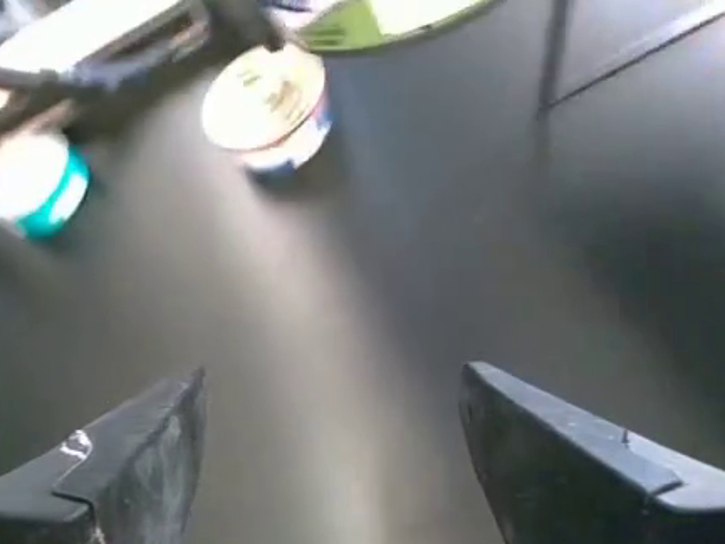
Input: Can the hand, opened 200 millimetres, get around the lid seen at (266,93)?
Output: Yes
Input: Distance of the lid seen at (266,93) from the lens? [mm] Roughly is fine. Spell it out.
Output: Three hundred eighty-seven millimetres
